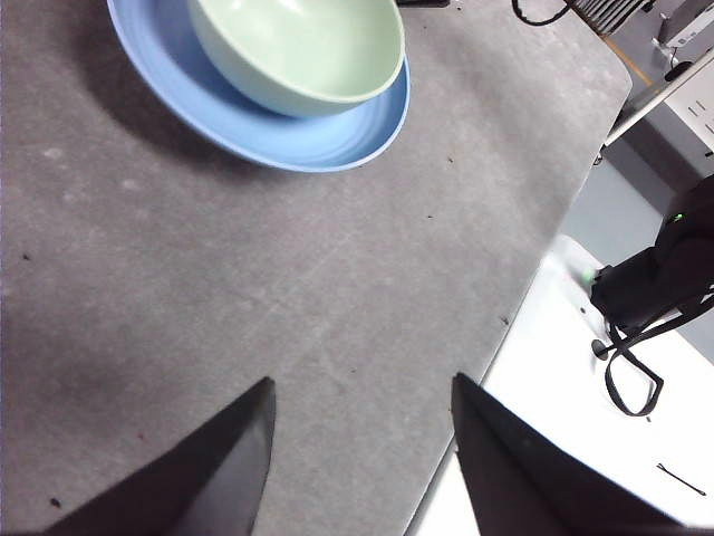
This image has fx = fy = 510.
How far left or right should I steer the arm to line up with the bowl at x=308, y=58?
For the fingers to line up with the bowl at x=308, y=58, the hand should shift 1.8 in left.
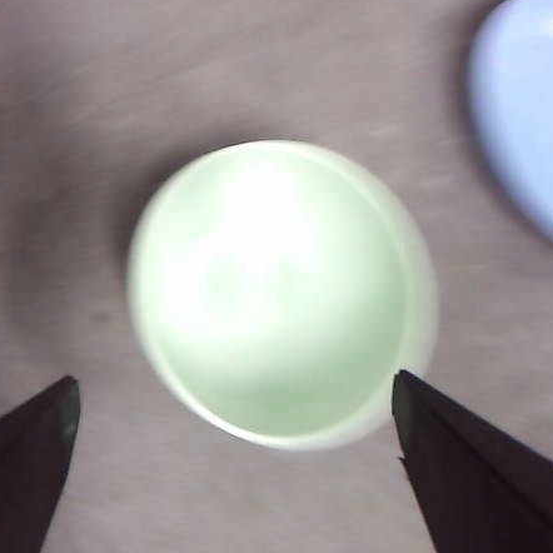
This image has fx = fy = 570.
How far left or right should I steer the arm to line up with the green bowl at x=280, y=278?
For the fingers to line up with the green bowl at x=280, y=278, the hand should shift 0.8 in right.
